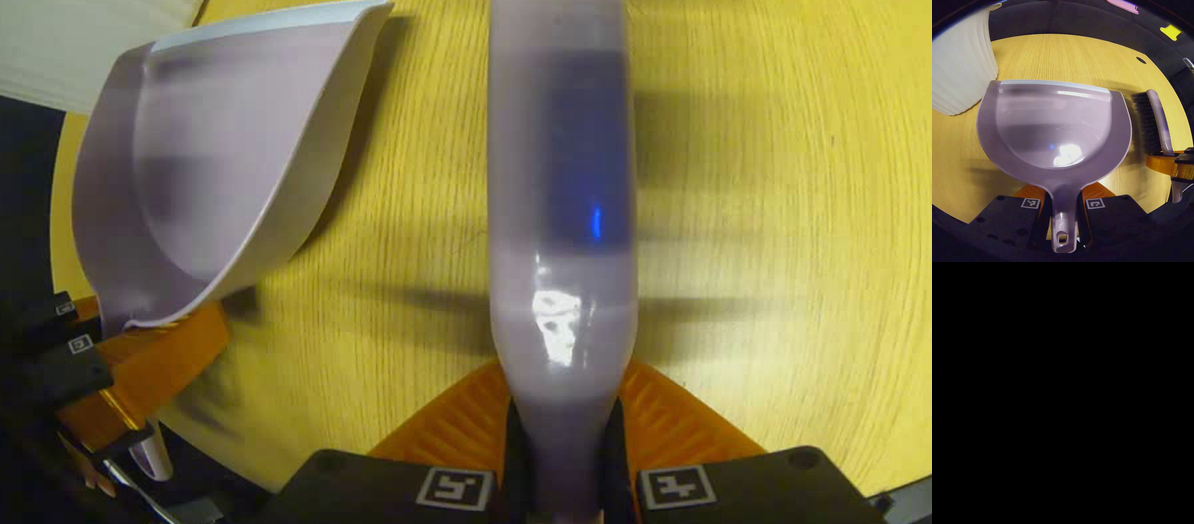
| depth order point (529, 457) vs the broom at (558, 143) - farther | point (529, 457) |
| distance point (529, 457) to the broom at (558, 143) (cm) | 9.1 |
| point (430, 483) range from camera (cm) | 7.5 |
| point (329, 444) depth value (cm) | 19.8 |
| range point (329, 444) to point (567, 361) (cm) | 16.8 |
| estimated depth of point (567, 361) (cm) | 9.2 |
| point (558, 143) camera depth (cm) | 8.3 |
